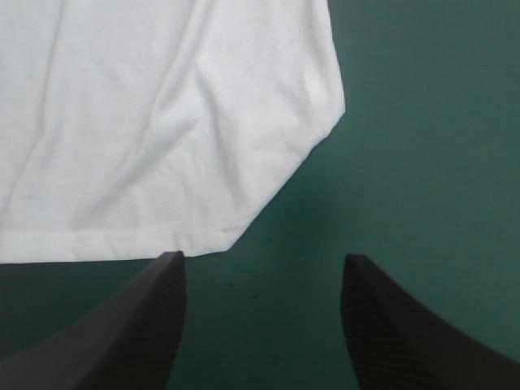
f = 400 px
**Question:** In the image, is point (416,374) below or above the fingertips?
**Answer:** below

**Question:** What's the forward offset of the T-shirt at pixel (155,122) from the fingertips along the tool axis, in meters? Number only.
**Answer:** 0.177

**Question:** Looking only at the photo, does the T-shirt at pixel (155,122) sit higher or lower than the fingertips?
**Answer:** higher

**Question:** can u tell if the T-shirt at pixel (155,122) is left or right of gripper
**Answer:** left

